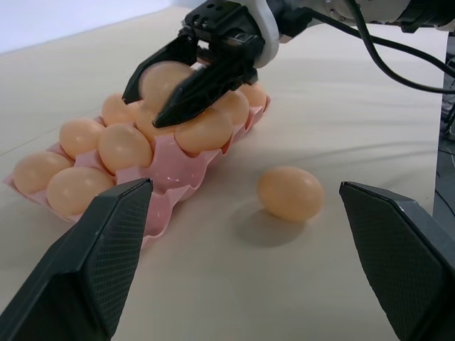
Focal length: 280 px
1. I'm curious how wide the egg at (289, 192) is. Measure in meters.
It measures about 0.045m.
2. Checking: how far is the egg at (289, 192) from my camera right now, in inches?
About 7.2in from the camera.
